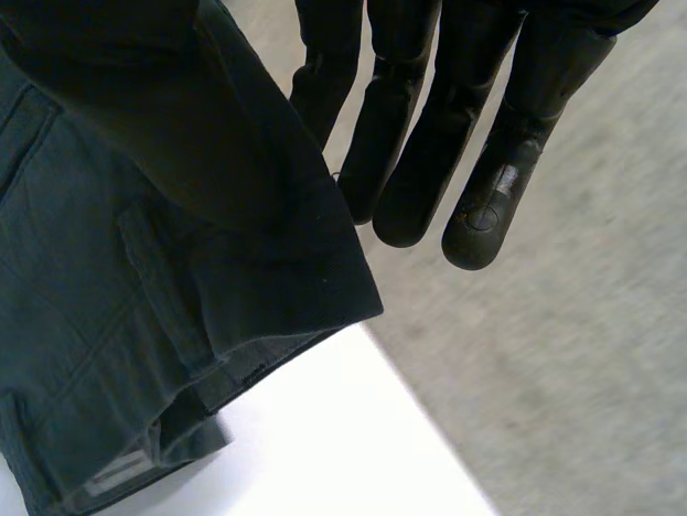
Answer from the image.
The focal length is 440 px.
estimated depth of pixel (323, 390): 58.9 centimeters
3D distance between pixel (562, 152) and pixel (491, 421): 42.7 centimeters
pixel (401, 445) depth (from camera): 63.2 centimeters
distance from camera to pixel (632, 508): 61.2 centimeters
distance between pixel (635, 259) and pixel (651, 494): 32.6 centimeters
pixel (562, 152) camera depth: 63.3 centimeters
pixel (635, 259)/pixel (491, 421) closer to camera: pixel (635, 259)
